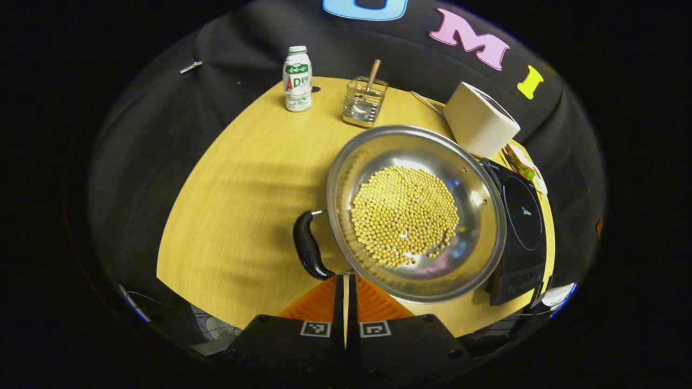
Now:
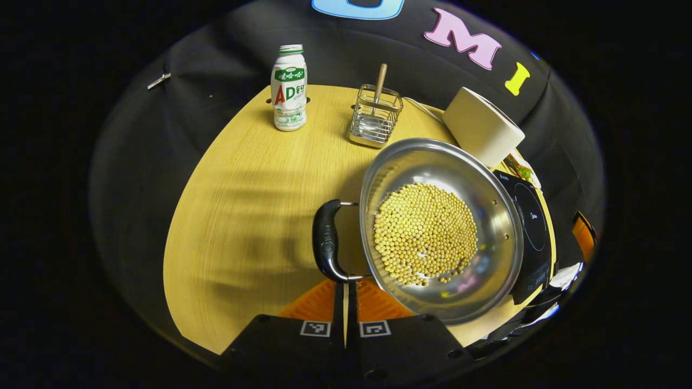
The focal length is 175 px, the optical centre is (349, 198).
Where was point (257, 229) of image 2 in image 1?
[254, 177]
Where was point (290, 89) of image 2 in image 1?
[296, 80]
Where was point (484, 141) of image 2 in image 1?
[475, 131]
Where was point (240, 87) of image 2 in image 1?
[264, 76]
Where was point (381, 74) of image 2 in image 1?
[374, 68]
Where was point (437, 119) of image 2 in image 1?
[437, 111]
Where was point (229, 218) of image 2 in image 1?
[236, 168]
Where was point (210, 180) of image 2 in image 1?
[228, 143]
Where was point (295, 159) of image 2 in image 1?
[296, 132]
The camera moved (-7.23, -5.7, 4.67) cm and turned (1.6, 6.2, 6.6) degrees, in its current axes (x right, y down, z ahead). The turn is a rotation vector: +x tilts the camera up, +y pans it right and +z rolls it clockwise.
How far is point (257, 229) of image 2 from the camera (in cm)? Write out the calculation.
Same point in image 1: (254, 177)
Lens distortion: too large to triangulate
Estimated depth ≈ 19.1 cm
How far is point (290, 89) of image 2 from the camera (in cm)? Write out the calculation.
Same point in image 1: (296, 80)
Lens distortion: too large to triangulate
Estimated depth ≈ 20.9 cm
